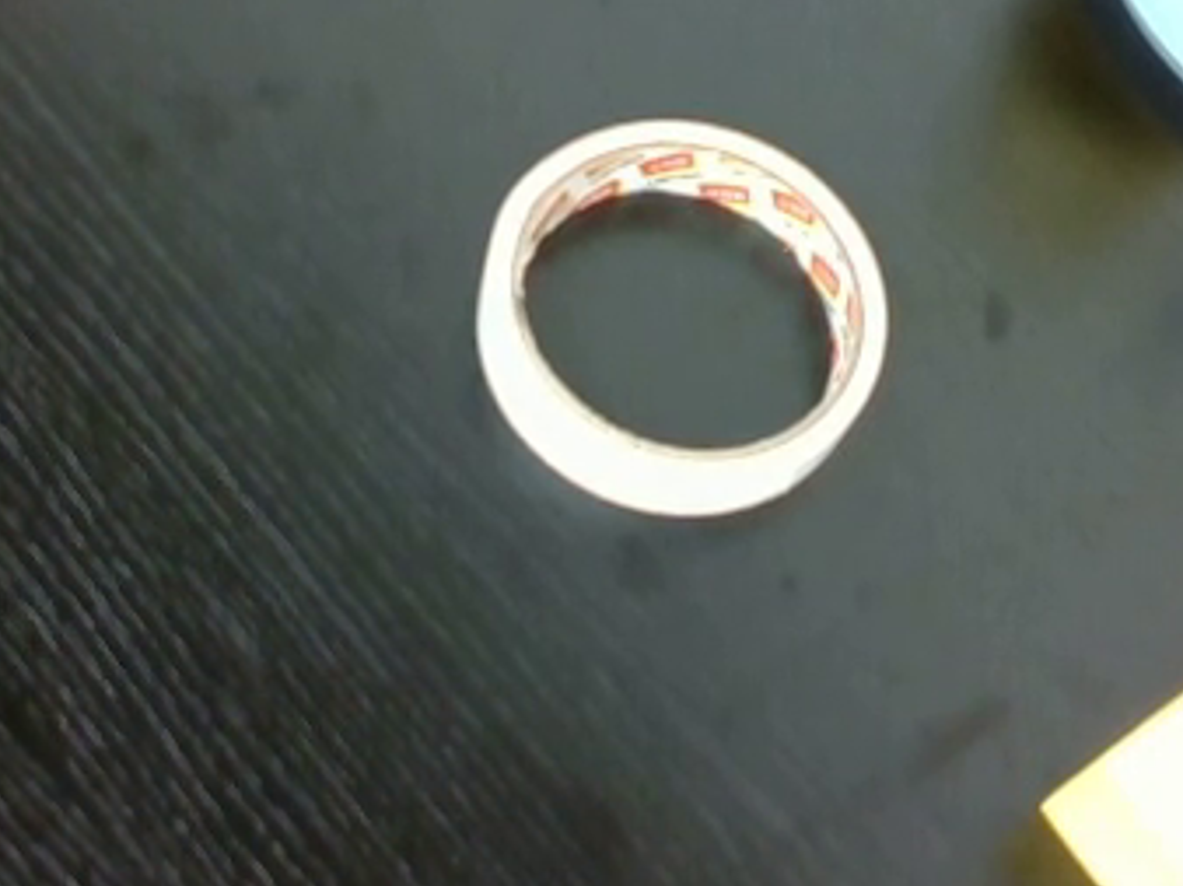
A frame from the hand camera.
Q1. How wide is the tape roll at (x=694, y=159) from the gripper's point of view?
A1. 9.1 centimetres

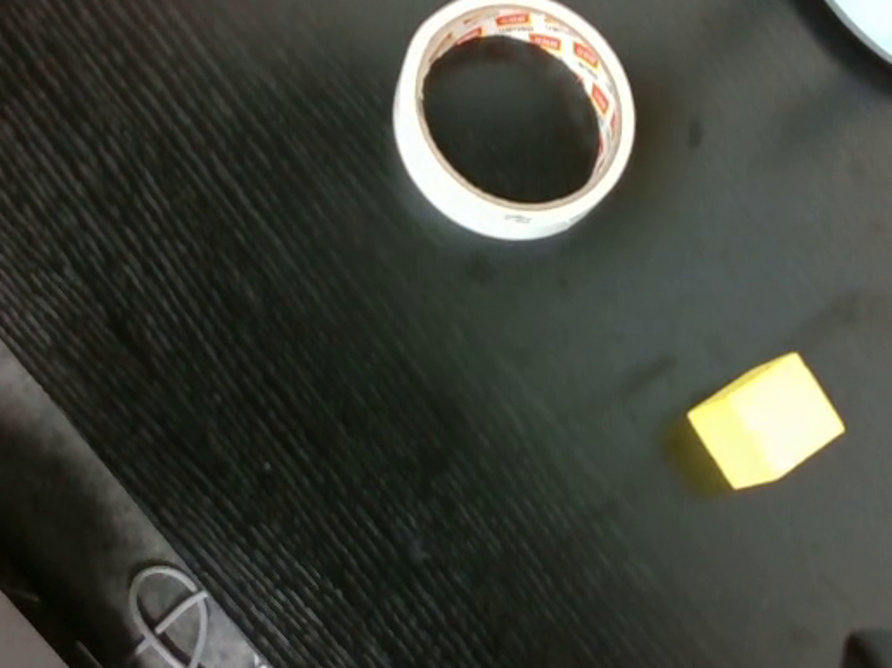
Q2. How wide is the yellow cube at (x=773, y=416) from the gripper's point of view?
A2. 4.8 centimetres

